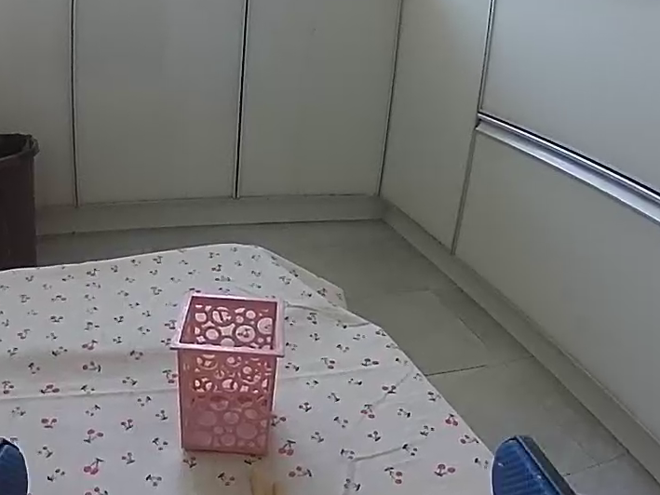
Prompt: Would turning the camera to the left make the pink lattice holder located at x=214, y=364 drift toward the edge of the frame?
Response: No

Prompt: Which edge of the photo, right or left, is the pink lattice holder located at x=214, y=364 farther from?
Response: Right

